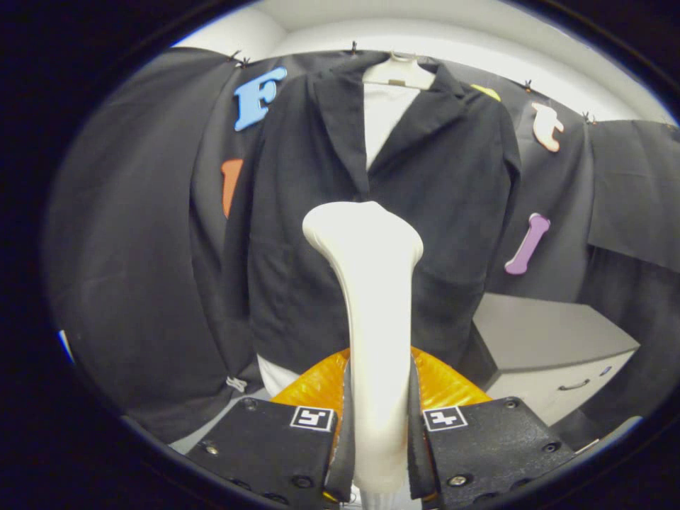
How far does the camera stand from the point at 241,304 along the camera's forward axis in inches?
14.17

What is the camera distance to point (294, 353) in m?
0.314

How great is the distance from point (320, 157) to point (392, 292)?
0.248 m

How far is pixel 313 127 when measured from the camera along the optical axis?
279 mm

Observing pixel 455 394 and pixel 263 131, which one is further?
pixel 263 131

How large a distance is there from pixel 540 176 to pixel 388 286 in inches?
38.87

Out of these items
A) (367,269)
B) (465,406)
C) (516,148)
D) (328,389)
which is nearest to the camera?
(465,406)

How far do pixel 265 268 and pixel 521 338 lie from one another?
0.452 meters

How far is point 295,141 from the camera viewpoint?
282 millimetres

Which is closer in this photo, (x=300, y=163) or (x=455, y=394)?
(x=455, y=394)

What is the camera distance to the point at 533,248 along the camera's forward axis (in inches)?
27.61

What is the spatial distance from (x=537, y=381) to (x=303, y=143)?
0.551 m

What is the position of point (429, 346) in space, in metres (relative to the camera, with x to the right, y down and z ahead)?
(0.124, 0.153, 0.288)

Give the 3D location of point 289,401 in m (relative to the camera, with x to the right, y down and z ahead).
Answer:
(-0.026, 0.071, 0.077)

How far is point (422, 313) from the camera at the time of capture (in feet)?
0.906

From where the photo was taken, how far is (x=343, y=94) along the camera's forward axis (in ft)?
0.839

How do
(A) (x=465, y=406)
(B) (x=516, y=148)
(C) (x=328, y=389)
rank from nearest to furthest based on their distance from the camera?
(A) (x=465, y=406) → (C) (x=328, y=389) → (B) (x=516, y=148)

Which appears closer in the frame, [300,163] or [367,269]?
[367,269]

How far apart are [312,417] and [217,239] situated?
0.946 m

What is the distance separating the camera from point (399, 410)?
8.2cm

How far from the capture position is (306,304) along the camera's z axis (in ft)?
0.983

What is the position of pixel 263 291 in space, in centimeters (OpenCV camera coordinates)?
(-11.5, 6.0, 31.9)

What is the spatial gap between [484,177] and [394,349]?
0.909 ft
